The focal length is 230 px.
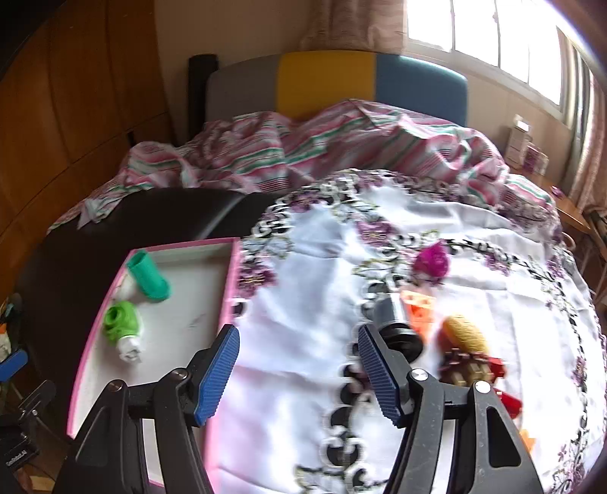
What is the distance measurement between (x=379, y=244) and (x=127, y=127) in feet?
4.624

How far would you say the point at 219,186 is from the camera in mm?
541

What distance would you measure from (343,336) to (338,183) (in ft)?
0.963

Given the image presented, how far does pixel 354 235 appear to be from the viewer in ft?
1.134

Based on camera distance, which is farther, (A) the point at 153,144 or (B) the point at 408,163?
(A) the point at 153,144

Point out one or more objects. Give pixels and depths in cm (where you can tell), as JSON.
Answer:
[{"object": "tray", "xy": [99, 327]}, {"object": "flowered cloth", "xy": [304, 380], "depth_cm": 20.6}]

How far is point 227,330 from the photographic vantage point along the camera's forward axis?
0.361 ft

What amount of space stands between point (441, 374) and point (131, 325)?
1.080ft

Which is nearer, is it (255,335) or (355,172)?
(255,335)

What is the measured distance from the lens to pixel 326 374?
0.210m

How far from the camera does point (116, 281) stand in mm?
263

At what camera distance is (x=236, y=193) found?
47.4cm

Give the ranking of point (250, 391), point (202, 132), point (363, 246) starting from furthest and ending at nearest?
1. point (202, 132)
2. point (363, 246)
3. point (250, 391)

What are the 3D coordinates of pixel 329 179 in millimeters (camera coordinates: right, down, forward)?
(59, -161, 417)

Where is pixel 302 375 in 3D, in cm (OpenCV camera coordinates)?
(0.4, 10.7, 21.0)

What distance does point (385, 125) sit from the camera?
0.521 m

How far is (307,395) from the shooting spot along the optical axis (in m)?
0.197

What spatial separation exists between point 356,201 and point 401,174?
0.482ft
